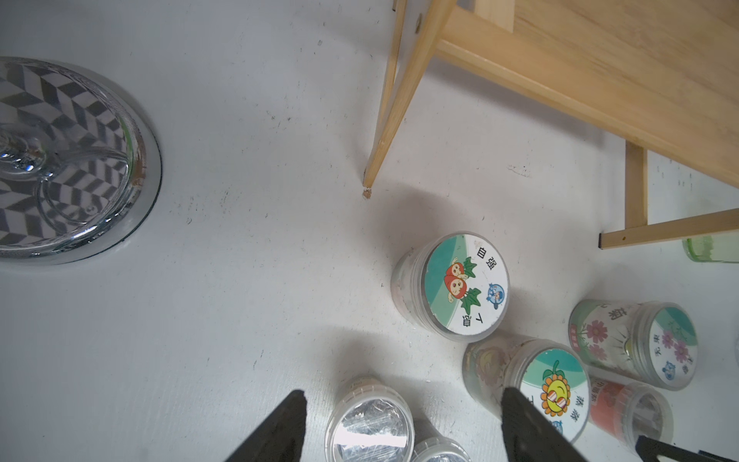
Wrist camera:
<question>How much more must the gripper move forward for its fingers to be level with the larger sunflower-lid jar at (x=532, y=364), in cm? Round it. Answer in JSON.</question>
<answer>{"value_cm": 9}</answer>
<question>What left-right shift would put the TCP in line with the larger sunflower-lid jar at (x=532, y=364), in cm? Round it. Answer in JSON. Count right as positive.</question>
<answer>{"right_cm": 12}</answer>
